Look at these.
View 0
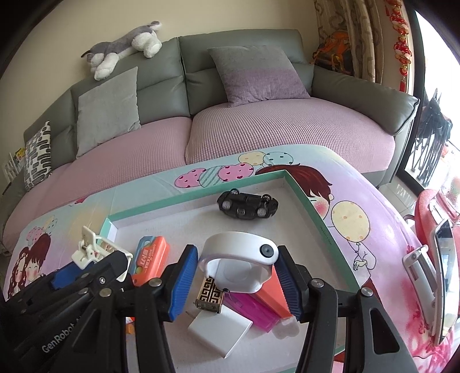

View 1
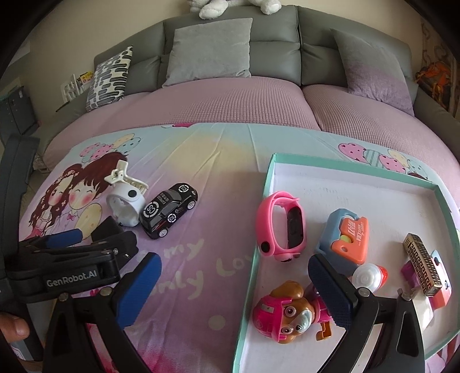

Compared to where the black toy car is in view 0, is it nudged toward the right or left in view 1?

left

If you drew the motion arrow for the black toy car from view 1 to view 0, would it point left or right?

right

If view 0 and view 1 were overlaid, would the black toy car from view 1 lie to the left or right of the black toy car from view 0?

left

